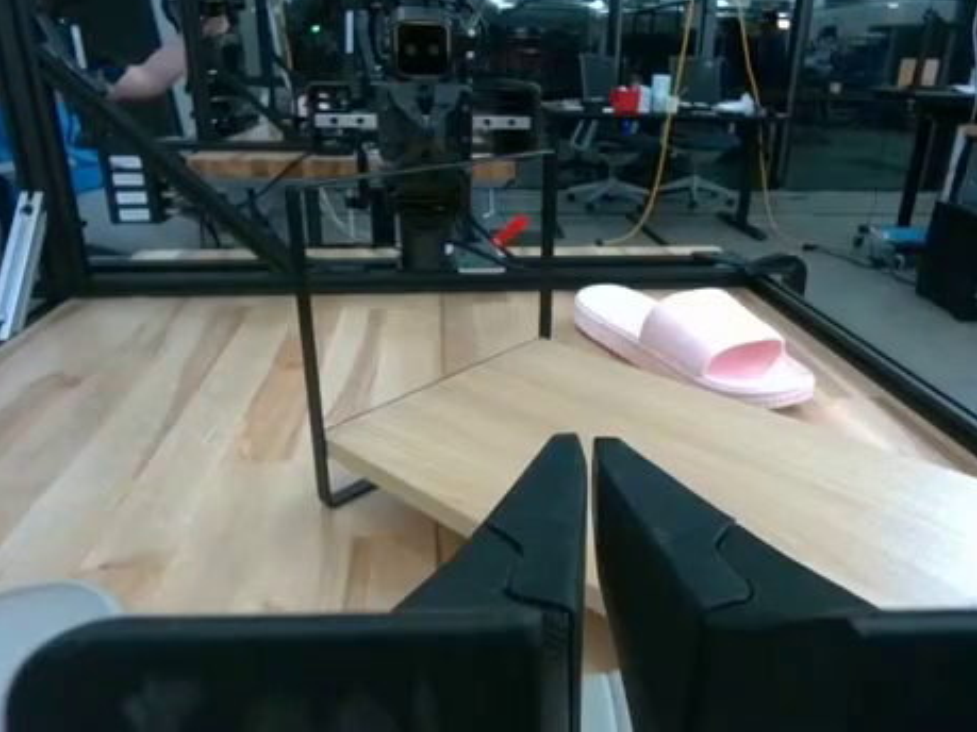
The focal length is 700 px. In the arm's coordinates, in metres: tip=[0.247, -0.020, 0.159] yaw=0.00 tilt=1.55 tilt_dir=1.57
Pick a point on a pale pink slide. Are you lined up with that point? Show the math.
Pale pink slide: at (690, 337)
Where the gripper would land if lowered straight down: below the picture
Offset right in the picture ≈ 0.111 m
Offset up in the picture ≈ 0.401 m
Picture right, in the arm's axes = (cos(yaw), sin(yaw)) = (cos(0.00), sin(0.00)) = (1.000, 0.000)
Picture up, in the arm's axes = (-sin(yaw), cos(yaw)) = (0.000, 1.000)
Move = offset right · picture right + offset up · picture up = 0.111 · (1.000, 0.000) + 0.401 · (0.000, 1.000) = (0.111, 0.401) m
Target = tip + move = (0.247, -0.020) + (0.111, 0.401) = (0.358, 0.381) m
Distance to move = √(0.111² + 0.401²) = 0.416 m
Lined up (within 0.02 m)? 0.416 ≥ 0.02, so no
